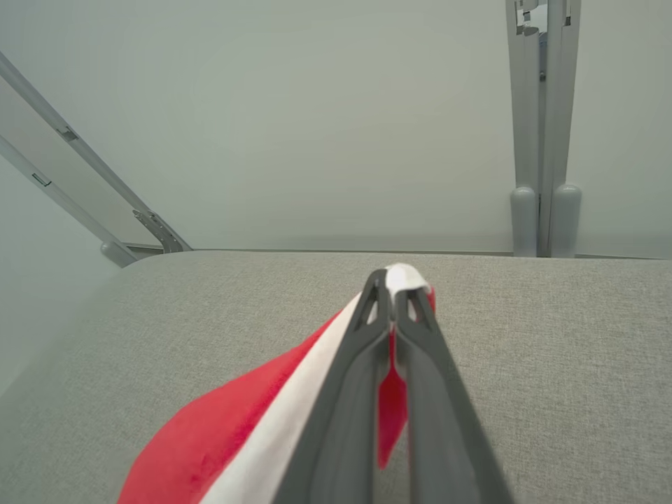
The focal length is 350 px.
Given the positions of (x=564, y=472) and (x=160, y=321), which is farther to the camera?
(x=160, y=321)

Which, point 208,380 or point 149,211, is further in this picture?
point 149,211

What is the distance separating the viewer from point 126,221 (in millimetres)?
966

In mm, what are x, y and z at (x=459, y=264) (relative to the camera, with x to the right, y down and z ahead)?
(118, 12, 321)

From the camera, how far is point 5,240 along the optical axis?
0.754 m

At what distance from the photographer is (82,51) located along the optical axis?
624 millimetres

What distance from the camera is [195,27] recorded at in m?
0.507

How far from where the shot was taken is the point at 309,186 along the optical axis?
2.184ft

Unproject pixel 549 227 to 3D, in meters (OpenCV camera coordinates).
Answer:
(0.348, -0.041, 0.526)

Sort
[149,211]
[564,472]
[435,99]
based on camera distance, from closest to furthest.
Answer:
[564,472], [435,99], [149,211]

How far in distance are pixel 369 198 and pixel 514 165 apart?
255mm

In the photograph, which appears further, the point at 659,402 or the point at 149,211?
the point at 149,211

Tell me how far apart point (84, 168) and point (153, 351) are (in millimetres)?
706

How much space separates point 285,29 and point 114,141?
0.532 m

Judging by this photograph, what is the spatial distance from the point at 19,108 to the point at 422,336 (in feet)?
3.299

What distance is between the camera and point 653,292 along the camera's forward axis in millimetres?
225

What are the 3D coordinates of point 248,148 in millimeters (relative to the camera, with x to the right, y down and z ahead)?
(-159, -190, 651)

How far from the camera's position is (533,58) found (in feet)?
1.208

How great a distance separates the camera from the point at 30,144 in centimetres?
78.0

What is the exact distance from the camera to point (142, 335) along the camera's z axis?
15.92 inches

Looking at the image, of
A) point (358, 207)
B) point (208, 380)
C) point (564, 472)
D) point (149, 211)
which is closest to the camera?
point (564, 472)

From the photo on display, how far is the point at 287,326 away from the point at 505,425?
0.656 ft

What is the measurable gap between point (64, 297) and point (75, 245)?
0.123 metres
